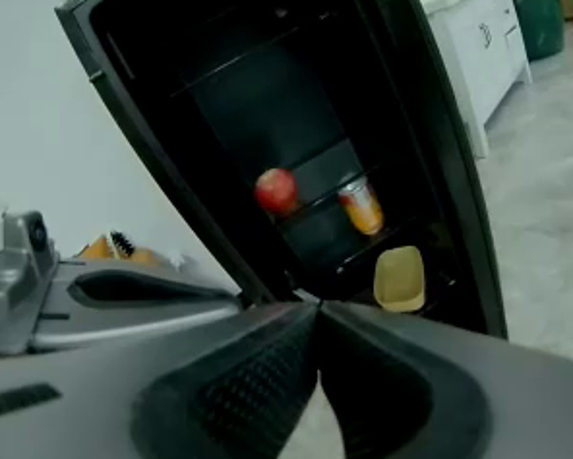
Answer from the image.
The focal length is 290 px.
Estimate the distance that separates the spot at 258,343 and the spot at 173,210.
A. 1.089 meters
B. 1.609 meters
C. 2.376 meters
A
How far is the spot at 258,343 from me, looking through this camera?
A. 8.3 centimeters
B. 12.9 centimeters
A
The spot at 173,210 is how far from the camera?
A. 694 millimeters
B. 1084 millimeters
B
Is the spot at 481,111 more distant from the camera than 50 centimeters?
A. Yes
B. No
A
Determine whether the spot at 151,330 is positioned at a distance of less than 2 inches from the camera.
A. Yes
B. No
B
